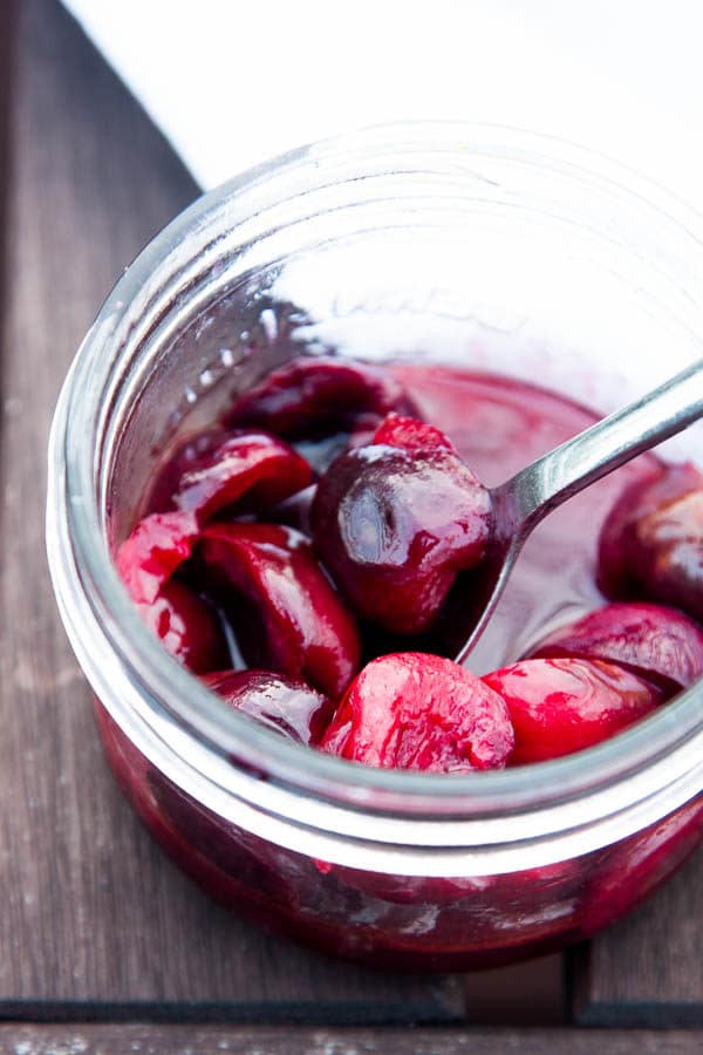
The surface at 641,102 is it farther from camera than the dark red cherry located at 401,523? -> Yes
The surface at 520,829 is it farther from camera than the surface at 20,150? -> No
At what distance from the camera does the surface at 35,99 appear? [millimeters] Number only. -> 304
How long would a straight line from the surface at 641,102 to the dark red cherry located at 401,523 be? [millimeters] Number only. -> 81
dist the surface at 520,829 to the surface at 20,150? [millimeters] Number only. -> 141
